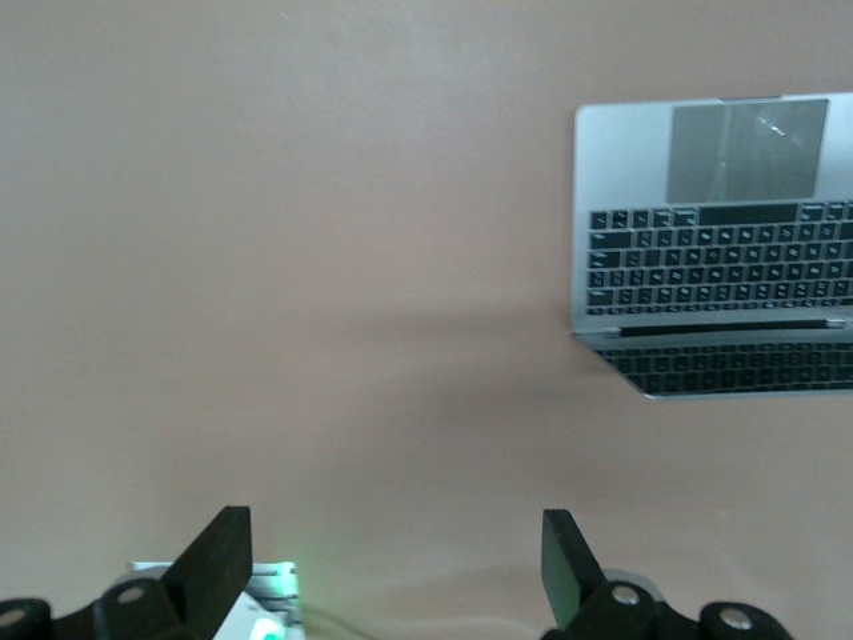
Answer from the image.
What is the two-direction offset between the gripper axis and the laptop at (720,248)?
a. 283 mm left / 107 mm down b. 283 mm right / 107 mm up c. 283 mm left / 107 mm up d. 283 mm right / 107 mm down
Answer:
b
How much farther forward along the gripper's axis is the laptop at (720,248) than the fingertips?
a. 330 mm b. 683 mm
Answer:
a
